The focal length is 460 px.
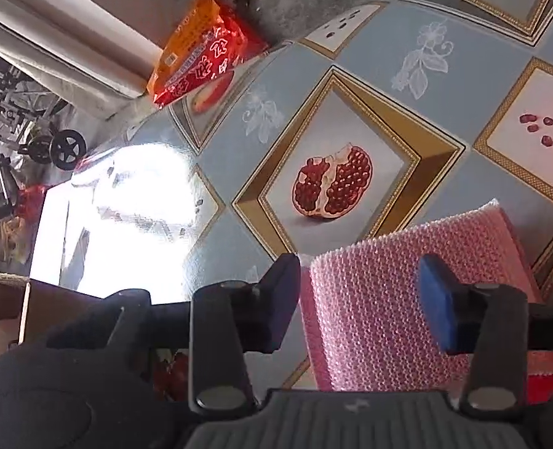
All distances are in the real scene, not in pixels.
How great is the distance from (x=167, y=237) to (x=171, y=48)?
4.286ft

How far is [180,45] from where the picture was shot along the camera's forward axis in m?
1.528

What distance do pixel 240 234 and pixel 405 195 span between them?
0.470 feet

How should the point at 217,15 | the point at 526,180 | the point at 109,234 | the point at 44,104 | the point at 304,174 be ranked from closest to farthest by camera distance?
the point at 526,180 → the point at 304,174 → the point at 109,234 → the point at 217,15 → the point at 44,104

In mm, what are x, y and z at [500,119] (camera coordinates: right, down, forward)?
(130, -60, 241)

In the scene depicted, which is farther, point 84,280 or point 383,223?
point 84,280

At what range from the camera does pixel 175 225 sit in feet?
1.416

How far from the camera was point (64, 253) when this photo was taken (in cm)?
63.6

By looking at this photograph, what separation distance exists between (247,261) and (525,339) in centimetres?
29.0

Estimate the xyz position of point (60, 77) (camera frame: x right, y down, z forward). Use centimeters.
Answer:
(-90.1, -55.2, 165.6)

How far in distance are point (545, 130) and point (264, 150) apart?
8.72 inches

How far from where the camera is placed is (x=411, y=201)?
26.9cm

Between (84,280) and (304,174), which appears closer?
(304,174)

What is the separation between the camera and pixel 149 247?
1.487 ft

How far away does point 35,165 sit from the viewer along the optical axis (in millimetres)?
2420

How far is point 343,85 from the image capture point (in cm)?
33.5

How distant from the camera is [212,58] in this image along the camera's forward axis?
1483 mm

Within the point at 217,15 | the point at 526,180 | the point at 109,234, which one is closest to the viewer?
the point at 526,180

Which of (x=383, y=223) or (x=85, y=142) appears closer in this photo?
(x=383, y=223)

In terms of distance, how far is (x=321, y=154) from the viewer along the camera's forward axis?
33.1 centimetres

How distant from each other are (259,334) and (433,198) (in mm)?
189

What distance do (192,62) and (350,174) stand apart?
1363mm

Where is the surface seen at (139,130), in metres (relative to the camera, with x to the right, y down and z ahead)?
(-0.173, -0.111, 0.549)
